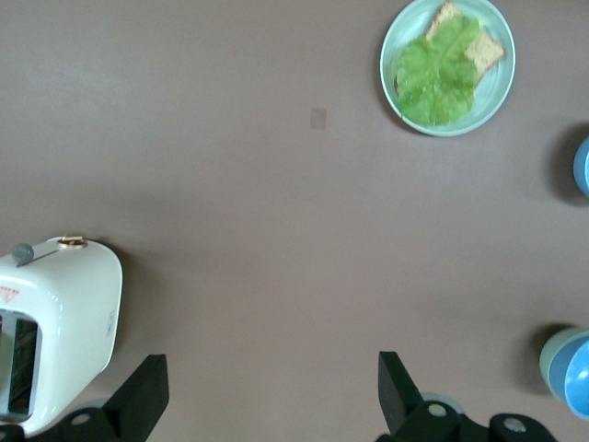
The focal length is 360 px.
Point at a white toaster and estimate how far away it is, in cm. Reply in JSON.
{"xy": [60, 298], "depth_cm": 43.2}
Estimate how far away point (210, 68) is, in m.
0.528
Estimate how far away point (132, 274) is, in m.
0.582
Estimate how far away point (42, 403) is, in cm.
44.6
